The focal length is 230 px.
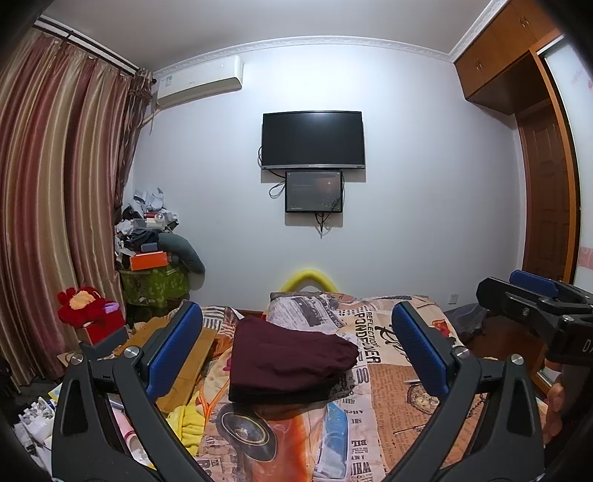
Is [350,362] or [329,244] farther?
[329,244]

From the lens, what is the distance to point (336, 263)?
1.669 m

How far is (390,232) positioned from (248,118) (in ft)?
4.603

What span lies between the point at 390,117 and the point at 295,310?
61.55 inches

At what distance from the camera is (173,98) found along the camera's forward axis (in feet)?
5.113

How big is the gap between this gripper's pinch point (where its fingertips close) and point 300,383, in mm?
357

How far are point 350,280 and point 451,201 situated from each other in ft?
3.458

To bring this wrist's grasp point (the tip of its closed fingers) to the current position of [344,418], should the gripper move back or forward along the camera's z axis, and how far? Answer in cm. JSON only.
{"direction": "forward", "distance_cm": 22.6}

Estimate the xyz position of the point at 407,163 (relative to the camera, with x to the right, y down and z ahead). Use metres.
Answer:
(0.837, -0.570, 1.521)

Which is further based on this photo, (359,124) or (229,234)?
(229,234)

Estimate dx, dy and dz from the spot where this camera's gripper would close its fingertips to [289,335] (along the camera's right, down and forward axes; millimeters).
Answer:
(-20, 212, 416)

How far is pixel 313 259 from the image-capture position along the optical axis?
168.1 cm

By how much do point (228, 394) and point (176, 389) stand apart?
25.0 centimetres

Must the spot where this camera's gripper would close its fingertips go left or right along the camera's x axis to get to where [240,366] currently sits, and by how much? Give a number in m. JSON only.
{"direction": "left", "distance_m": 0.116}

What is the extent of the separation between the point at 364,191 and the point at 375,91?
33.96 inches

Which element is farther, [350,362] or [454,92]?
[454,92]

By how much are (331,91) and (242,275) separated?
162.6 centimetres

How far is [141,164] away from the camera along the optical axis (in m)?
1.745

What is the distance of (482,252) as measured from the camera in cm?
152.0

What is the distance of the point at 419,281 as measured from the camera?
5.311 feet

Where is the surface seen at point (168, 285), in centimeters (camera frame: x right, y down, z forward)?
(-94.6, 34.1, 146.1)

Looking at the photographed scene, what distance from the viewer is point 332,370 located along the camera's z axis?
1.338 ft

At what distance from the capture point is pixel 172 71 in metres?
1.540

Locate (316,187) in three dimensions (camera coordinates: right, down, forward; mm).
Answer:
(134, -356, 1538)

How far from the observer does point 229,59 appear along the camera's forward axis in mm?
1401
